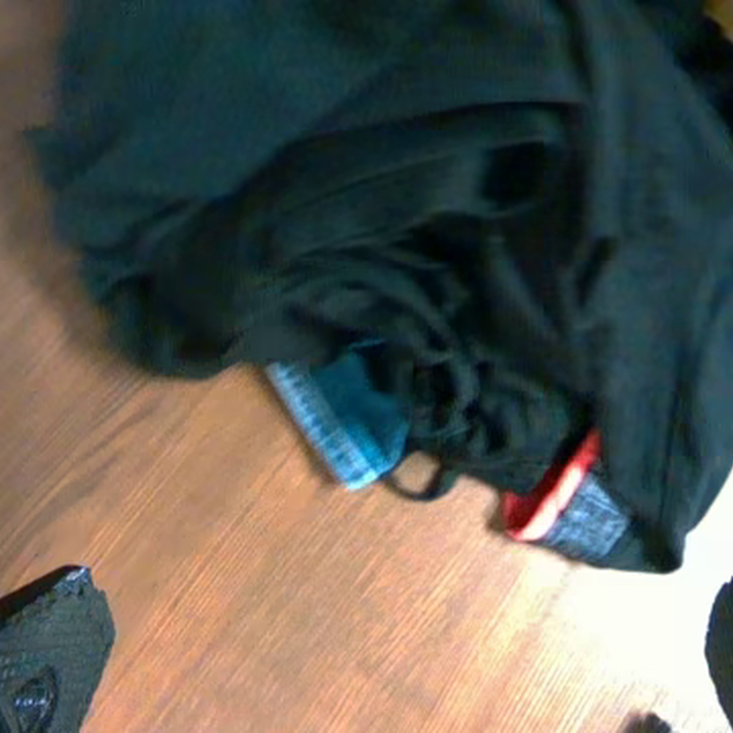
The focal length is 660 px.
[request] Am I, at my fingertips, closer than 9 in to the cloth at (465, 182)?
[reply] Yes
